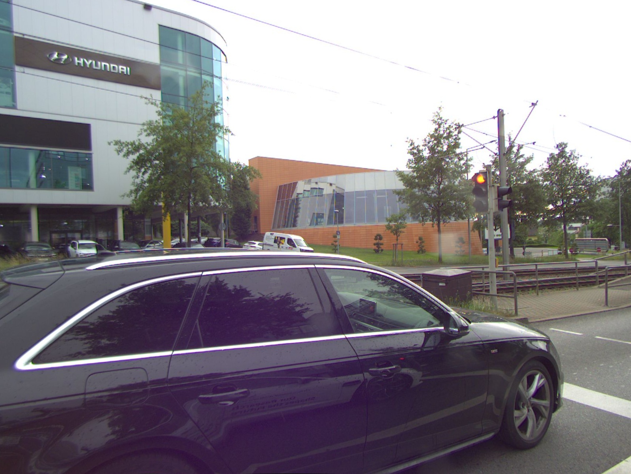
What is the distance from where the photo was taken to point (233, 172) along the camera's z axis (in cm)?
2669

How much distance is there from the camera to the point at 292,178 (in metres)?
67.2

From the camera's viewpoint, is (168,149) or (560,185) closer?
(168,149)

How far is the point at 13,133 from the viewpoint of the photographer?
88.8ft

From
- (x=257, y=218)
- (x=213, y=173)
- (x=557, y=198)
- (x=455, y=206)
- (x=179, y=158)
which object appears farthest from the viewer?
(x=257, y=218)

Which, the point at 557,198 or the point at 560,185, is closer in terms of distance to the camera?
the point at 560,185

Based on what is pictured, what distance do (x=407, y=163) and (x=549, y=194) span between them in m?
23.0

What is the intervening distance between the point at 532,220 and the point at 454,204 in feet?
53.0

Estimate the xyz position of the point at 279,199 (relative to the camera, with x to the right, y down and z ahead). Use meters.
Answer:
(-6.03, -5.95, 64.84)

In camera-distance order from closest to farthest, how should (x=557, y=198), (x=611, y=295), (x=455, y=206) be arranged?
(x=611, y=295) < (x=455, y=206) < (x=557, y=198)

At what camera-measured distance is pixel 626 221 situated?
6191cm

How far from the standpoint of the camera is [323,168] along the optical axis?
236 ft

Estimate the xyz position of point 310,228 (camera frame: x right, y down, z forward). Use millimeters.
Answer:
(-762, -1251, 56878)

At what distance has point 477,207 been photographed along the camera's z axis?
8.51 meters

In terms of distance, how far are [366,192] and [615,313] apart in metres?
54.9

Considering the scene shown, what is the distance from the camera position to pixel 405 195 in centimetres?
4023

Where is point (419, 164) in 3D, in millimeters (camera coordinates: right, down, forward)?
(10127, -6792, 38758)

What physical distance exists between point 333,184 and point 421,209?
22711mm

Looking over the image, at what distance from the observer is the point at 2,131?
26.6m

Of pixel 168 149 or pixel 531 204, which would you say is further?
pixel 531 204

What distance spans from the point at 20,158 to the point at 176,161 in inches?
539

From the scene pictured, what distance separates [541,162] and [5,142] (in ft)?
185

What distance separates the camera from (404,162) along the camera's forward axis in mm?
40304
